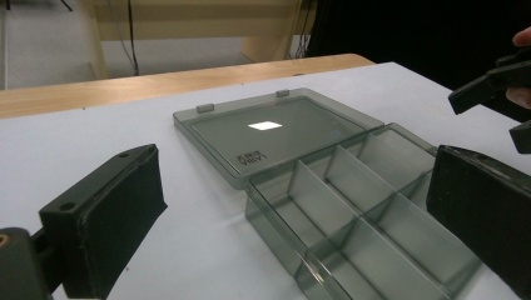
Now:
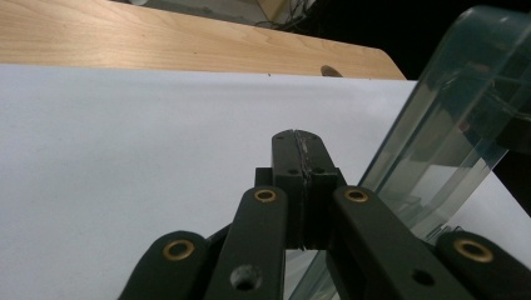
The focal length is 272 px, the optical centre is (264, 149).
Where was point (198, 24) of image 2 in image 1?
[192, 74]
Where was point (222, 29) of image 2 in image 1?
[209, 72]
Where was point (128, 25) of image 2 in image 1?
[148, 84]
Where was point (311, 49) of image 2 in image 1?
[282, 67]
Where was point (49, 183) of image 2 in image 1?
[113, 146]
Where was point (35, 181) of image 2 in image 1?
[107, 146]
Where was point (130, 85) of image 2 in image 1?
[150, 104]
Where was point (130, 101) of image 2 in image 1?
[151, 111]
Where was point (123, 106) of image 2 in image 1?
[147, 113]
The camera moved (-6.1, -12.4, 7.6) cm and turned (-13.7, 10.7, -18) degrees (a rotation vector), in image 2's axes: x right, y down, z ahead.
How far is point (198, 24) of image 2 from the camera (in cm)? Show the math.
In image 1: (192, 74)
Lens distortion: small
Without the rotation = (192, 74) rotated by (13.7, -10.7, 18) degrees = (167, -42)
Parallax in y = -42 - 24 = -66 px
Pixels from centre = -42 - 149 = -191 px
Depth = (focal length · move down - pixels from centre · move ahead) / parallax = (272 · (-12.4) - (-191) · 7.6) / (-66) = (-3372.8 - (-1451.6)) / (-66) = -1921.2 / (-66) = 29.1 cm
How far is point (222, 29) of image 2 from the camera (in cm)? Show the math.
In image 1: (209, 72)
Lens distortion: small
Without the rotation = (209, 72) rotated by (13.7, -10.7, 18) degrees = (187, -36)
Parallax in y = -36 - 29 = -65 px
Pixels from centre = -36 - 149 = -185 px
Depth = (focal length · move down - pixels from centre · move ahead) / parallax = (272 · (-12.4) - (-185) · 7.6) / (-65) = (-3372.8 - (-1406)) / (-65) = -1966.8 / (-65) = 30.3 cm
